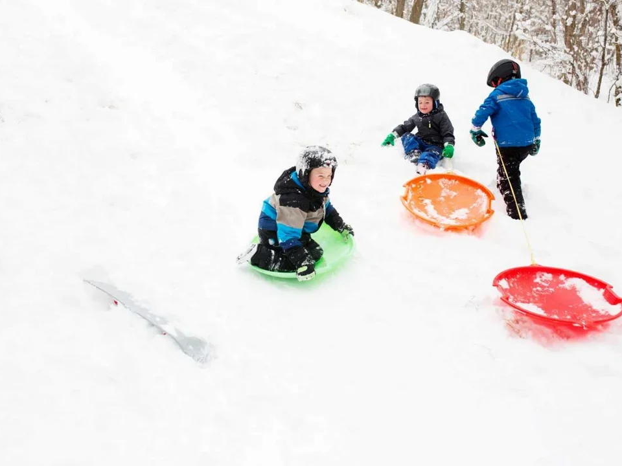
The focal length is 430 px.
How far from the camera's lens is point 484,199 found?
12.7 ft

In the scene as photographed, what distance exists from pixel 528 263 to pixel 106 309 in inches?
116

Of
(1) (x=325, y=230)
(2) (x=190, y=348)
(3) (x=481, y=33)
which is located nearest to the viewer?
(2) (x=190, y=348)

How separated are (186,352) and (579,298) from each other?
243cm

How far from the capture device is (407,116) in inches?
218

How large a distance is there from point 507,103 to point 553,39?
7.98 m

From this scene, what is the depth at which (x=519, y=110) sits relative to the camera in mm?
3999

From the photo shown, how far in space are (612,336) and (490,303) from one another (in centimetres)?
69

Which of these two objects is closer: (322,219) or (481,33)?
(322,219)

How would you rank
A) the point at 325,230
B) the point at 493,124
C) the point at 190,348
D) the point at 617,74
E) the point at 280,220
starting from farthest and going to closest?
the point at 617,74
the point at 493,124
the point at 325,230
the point at 280,220
the point at 190,348

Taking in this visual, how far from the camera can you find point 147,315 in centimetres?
226

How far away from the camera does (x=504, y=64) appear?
13.2 feet

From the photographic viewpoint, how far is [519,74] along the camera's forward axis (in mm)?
4083

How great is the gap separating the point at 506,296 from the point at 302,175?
1.45m

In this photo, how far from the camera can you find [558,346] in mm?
2463

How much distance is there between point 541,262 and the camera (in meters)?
3.33

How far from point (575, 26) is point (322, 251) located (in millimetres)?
9312

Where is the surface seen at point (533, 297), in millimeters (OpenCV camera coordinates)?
(1431, 415, 2760)

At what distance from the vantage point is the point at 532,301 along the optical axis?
2723mm

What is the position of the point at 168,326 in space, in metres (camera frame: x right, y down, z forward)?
(-0.74, 0.49, 2.23)

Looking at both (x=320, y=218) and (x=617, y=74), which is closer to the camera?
(x=320, y=218)

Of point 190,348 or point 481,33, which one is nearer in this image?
point 190,348

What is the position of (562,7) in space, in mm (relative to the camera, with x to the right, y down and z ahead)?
(6034, -5431, 10314)
